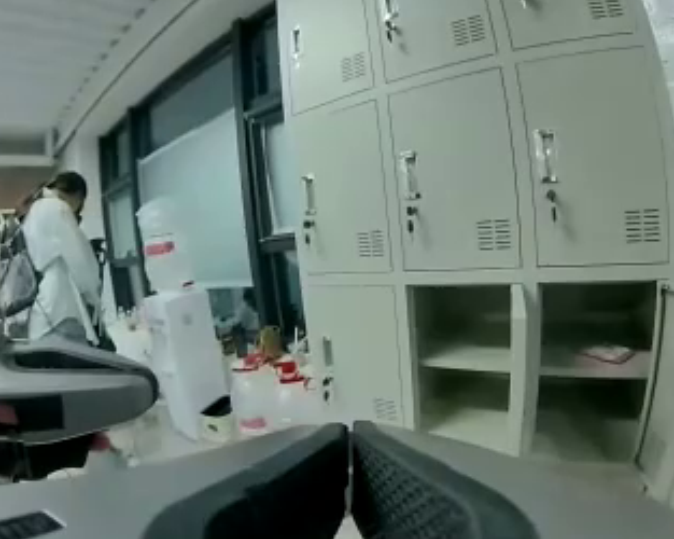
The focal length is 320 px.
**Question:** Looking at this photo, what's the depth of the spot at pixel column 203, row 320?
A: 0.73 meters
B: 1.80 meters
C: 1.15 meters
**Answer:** B

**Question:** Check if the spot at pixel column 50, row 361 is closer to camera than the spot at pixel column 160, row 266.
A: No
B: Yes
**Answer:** B

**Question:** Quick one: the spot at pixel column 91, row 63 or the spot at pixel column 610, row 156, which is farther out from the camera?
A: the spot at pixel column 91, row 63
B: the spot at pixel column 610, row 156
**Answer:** A

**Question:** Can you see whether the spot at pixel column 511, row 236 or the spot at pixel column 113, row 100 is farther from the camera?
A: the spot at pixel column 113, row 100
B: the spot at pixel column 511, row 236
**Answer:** A

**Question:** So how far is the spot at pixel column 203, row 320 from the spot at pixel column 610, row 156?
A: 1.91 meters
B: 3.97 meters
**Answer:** A

